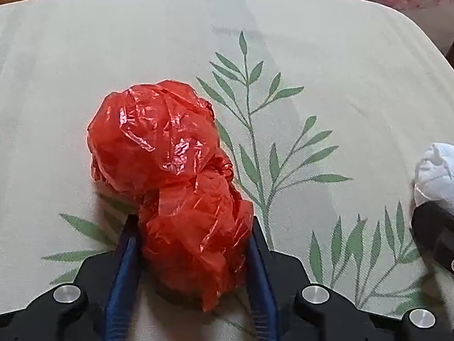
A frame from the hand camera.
Q1. Does the red plastic bag at (152, 134) stretch wider than 2 centimetres? (Y/N)
A1. Y

